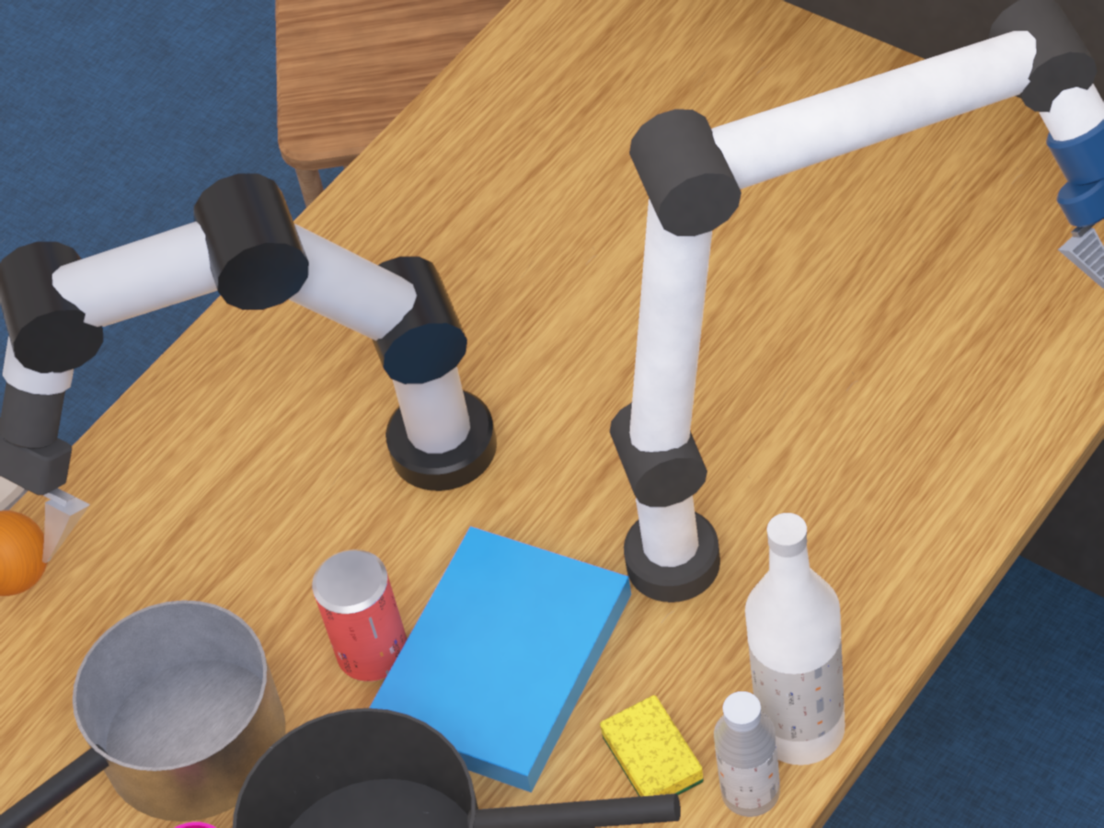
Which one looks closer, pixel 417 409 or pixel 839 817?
pixel 417 409

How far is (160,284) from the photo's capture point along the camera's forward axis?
207.9cm

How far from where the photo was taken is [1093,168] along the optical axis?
6.768 feet

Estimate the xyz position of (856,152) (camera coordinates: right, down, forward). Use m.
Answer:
(0.312, -0.268, 2.540)

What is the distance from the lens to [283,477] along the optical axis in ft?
7.78

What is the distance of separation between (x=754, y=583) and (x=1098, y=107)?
522 millimetres

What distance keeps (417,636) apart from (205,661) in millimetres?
201

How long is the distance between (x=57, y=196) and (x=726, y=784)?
2044 millimetres

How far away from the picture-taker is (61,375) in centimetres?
216.0

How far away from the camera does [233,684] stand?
7.318 ft

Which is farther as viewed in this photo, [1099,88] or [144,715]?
[1099,88]

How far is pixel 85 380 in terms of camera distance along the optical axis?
139.99 inches

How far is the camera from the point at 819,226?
2.48 metres

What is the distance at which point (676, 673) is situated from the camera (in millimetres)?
2189

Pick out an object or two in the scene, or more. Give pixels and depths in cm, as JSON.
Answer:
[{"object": "can", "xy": [360, 614], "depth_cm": 213.0}, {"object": "pot", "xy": [168, 714], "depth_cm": 221.9}]

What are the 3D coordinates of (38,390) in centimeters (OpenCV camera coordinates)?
(-44.7, -2.0, 215.6)

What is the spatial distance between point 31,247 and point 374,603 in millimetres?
429

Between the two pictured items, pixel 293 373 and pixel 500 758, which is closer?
pixel 500 758
